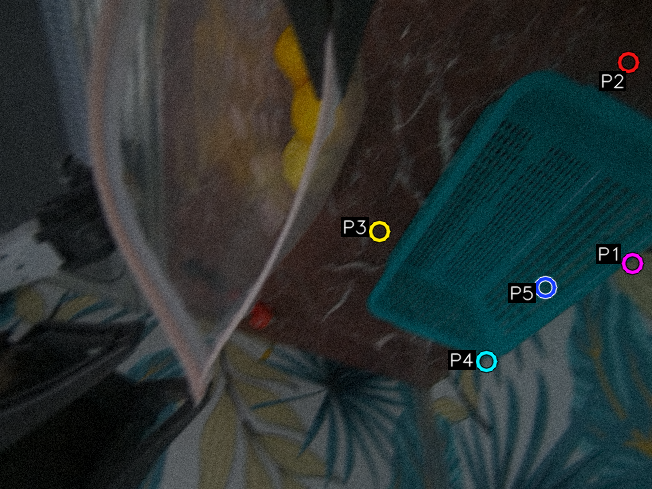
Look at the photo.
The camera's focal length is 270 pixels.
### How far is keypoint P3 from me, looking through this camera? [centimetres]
48.4

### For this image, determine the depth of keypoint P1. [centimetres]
40.0

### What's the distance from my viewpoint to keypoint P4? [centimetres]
60.6

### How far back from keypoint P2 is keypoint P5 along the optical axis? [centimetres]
10.0

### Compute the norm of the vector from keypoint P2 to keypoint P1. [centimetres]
26.2

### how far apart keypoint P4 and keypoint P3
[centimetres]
39.7

